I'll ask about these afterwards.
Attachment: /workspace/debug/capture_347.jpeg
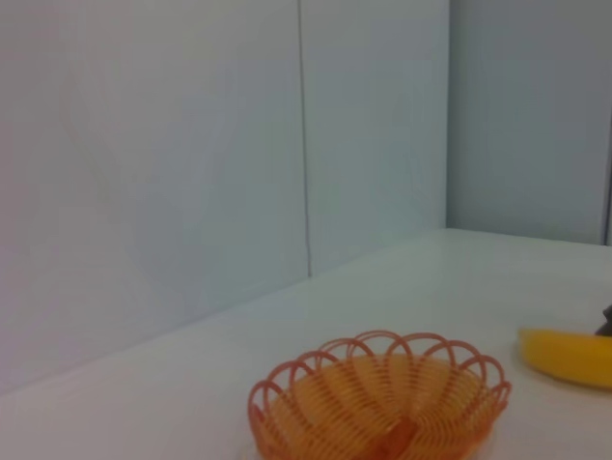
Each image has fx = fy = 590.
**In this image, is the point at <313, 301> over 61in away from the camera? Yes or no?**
No.

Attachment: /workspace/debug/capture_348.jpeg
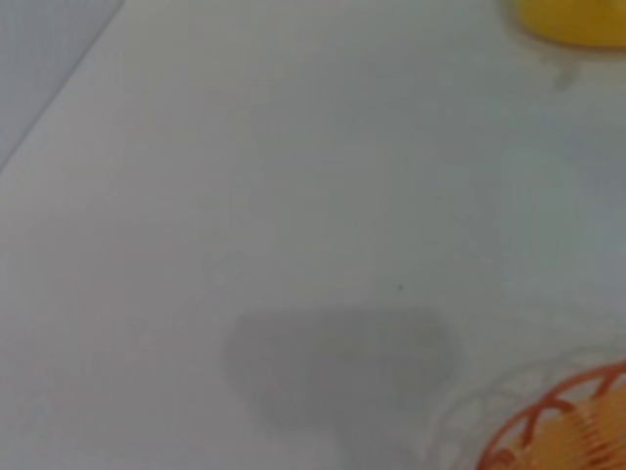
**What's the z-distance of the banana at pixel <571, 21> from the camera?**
Roughly 14.9in.

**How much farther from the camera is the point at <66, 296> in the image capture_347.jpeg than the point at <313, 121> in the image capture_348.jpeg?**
3.8in.

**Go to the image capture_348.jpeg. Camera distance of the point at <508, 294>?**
Roughly 11.7in.

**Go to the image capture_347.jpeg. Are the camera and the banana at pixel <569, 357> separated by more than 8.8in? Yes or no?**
Yes.

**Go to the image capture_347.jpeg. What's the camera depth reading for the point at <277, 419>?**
Roughly 14.1in.

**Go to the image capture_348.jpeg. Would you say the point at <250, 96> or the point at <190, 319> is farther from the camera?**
The point at <250, 96>.

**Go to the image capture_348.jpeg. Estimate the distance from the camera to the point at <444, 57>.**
Roughly 15.9in.

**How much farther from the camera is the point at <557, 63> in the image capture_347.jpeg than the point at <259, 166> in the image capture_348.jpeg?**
18.5in.

